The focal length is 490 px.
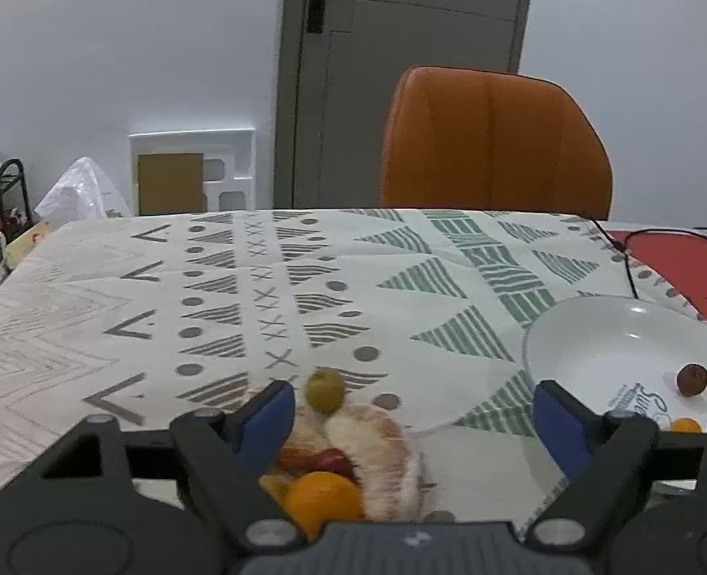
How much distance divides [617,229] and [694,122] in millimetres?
592

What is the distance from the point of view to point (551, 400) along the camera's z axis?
0.12m

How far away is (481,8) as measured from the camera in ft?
5.09

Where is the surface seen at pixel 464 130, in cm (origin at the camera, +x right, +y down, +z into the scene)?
(19.1, -27.6, 81.9)

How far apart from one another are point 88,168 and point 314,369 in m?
1.49

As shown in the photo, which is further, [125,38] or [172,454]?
[125,38]

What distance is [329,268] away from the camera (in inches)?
17.89

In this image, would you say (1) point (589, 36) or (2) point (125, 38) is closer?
(1) point (589, 36)

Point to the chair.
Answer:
(493, 142)

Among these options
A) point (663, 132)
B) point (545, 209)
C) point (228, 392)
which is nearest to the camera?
point (228, 392)

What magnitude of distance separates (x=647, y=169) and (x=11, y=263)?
78.33 inches

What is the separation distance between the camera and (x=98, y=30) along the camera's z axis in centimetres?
136.7

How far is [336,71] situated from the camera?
1608 millimetres

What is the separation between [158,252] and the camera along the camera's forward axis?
47.1 centimetres

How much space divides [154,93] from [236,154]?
0.38m

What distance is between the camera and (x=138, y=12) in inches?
53.96

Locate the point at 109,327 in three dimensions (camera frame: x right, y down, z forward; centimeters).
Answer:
(-19.8, 3.3, 36.1)

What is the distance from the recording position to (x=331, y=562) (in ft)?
0.18
